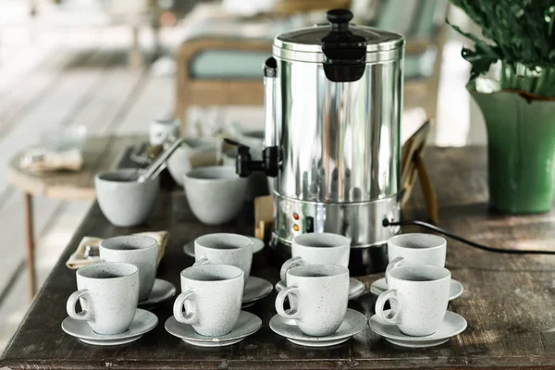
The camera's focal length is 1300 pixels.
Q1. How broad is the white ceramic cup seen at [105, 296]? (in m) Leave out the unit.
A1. 0.09

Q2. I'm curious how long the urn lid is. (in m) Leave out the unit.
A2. 0.21

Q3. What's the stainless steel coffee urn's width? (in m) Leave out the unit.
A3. 0.26

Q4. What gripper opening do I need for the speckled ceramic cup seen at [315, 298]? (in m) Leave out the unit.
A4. 0.09

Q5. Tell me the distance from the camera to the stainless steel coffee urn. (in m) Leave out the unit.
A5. 2.08

